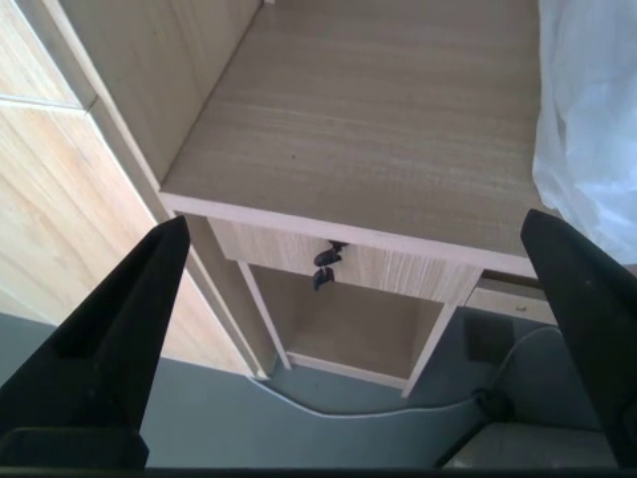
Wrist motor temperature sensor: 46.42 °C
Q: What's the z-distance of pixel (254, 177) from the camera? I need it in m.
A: 0.43 m
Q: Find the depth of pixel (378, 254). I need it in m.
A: 0.45 m
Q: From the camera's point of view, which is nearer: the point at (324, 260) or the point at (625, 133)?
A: the point at (625, 133)
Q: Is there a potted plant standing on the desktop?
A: No, there isn't.
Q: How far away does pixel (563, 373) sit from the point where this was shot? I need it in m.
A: 1.00 m
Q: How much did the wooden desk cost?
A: Can't tell from a photo.
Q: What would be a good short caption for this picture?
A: Wooden desk seen between gripper fingers
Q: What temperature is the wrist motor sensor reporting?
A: The wrist motor sensor reads 46.42 °C.
